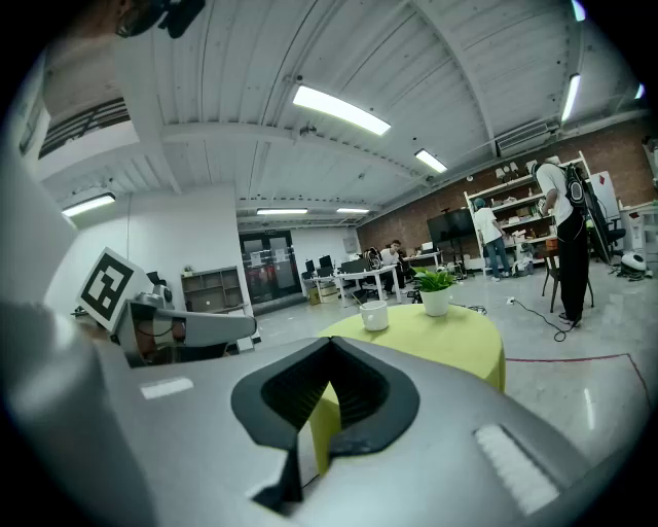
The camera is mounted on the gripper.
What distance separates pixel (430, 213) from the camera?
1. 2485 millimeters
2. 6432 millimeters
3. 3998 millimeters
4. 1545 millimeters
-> 3.
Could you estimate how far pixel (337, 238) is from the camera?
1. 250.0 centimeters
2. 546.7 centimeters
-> 2.
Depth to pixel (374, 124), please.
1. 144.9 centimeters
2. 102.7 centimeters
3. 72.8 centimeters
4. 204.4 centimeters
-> 1.
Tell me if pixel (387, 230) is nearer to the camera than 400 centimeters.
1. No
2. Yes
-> 1.
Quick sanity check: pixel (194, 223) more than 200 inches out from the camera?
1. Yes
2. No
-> 2.
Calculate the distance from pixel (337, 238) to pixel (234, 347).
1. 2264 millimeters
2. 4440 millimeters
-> 2.
